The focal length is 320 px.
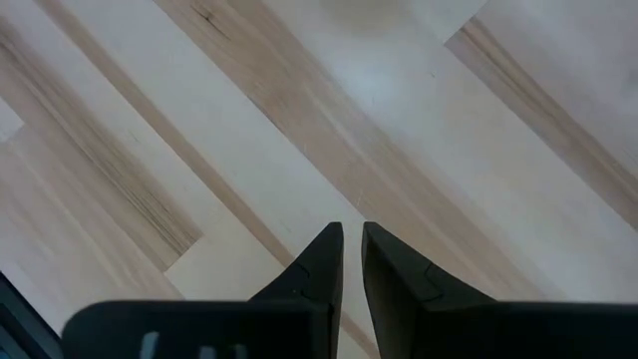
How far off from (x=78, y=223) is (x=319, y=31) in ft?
0.49

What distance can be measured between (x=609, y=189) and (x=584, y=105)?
1.70 inches

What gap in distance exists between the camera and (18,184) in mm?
155

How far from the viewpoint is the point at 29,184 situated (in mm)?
155

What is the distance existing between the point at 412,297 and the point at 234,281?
110 mm

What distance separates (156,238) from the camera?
153 millimetres

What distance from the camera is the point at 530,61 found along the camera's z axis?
0.16 m

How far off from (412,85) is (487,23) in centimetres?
5.1

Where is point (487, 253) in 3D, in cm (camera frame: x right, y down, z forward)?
(7.9, 3.6, 15.4)

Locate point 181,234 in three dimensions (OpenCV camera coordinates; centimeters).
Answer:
(-6.7, 2.6, 15.3)

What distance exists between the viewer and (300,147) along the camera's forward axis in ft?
0.51

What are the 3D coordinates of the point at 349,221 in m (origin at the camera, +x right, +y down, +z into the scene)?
(0.012, 0.020, 0.154)

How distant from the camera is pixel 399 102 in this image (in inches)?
6.25

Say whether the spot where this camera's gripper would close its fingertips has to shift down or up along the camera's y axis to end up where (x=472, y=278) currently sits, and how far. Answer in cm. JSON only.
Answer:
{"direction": "down", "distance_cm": 2.9}

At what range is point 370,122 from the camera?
0.518 feet

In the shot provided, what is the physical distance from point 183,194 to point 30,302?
87 mm

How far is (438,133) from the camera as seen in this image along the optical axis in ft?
0.52

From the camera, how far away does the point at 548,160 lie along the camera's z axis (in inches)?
6.18

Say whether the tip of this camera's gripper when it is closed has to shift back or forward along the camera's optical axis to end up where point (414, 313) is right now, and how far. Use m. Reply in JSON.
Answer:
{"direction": "back", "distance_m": 0.047}

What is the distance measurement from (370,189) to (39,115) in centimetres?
16.7

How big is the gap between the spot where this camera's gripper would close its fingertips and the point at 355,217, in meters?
0.04

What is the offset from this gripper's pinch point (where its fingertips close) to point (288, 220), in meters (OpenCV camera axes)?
(-0.027, 0.001, 0.045)
